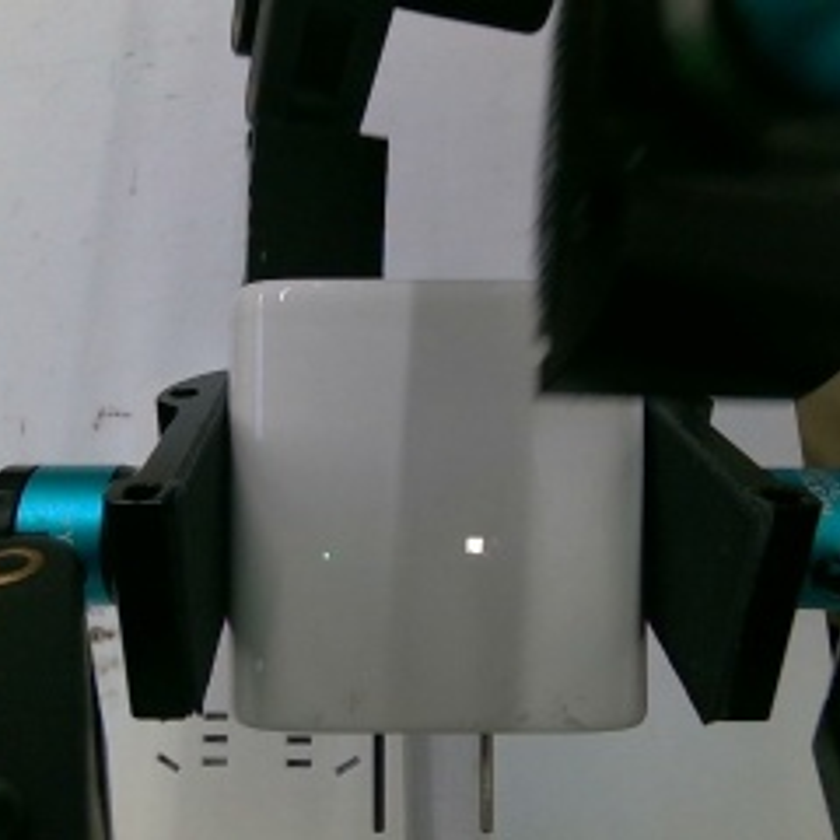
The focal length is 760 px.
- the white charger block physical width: 1.6 inches.
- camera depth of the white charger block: 3.0 inches.
